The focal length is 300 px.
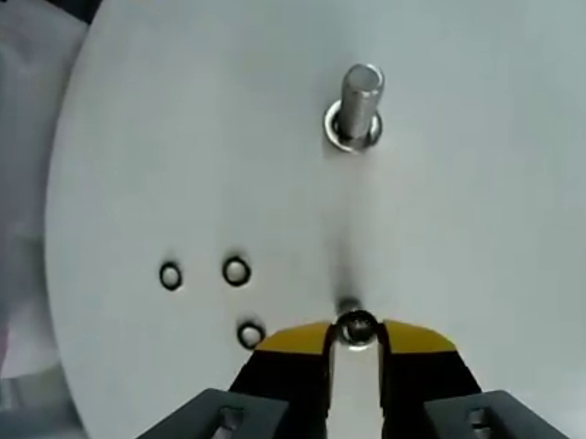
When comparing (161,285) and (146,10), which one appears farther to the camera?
(146,10)

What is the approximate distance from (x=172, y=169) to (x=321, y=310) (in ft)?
0.438

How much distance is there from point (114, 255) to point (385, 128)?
21.0 cm

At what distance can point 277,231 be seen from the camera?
0.181 m

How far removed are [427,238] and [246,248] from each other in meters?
0.111

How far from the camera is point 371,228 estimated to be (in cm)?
17.6

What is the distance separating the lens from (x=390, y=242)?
173 mm

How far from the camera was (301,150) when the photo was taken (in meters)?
0.186

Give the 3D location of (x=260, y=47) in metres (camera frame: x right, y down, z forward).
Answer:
(-0.029, -0.128, 0.200)

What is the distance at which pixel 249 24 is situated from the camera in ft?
0.672

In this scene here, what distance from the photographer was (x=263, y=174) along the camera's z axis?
0.611ft

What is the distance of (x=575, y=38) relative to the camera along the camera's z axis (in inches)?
6.87

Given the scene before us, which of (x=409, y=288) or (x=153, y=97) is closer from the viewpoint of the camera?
(x=409, y=288)

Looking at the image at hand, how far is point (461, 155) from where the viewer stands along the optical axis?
175 mm

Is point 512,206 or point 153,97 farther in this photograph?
point 153,97

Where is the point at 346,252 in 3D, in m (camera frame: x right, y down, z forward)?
(0.031, 0.020, 0.175)

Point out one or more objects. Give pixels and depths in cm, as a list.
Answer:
- small washer (359, 329): 11.5 cm

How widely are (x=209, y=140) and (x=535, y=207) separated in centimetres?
23.7
